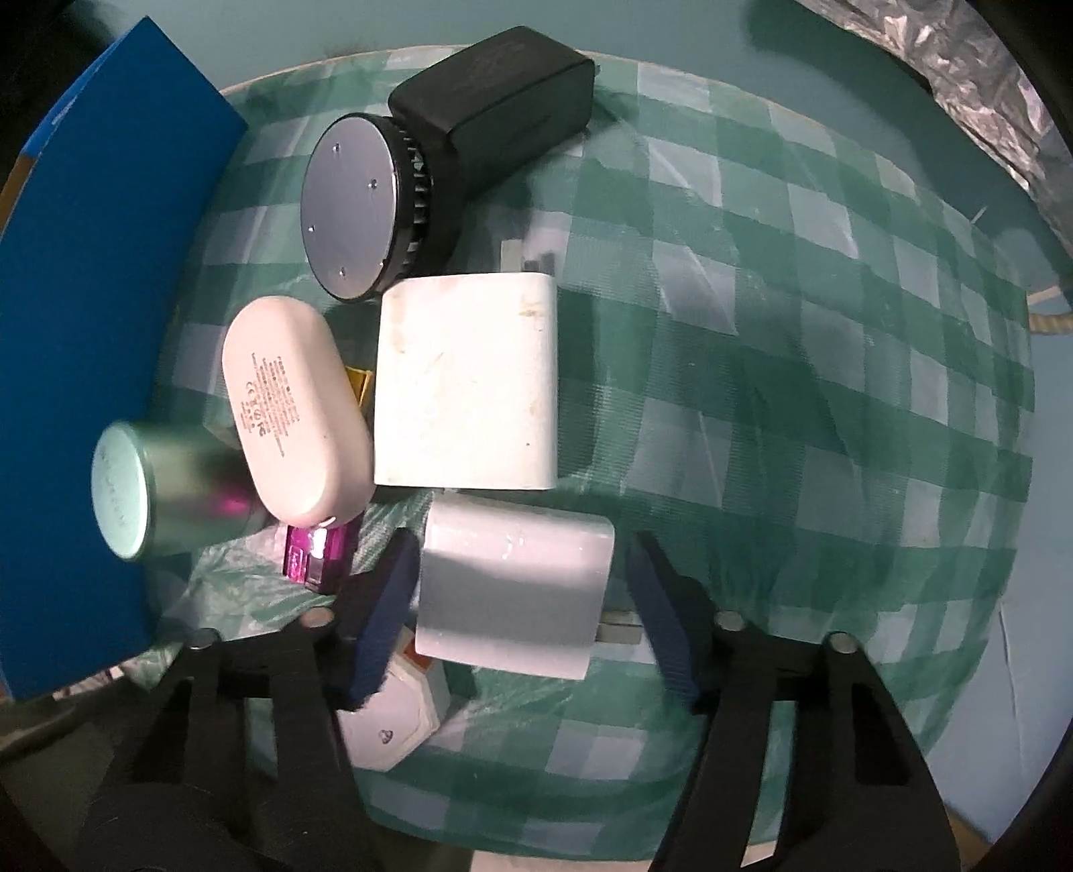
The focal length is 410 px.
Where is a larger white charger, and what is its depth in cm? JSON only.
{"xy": [467, 383], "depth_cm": 10.4}
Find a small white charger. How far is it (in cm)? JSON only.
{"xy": [514, 597], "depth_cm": 10.1}
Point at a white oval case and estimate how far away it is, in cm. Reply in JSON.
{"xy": [296, 416], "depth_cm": 9.7}
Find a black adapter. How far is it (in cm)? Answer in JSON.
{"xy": [497, 94], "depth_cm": 9.6}
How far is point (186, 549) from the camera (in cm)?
9.7
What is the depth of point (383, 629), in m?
0.079
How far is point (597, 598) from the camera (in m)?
0.100
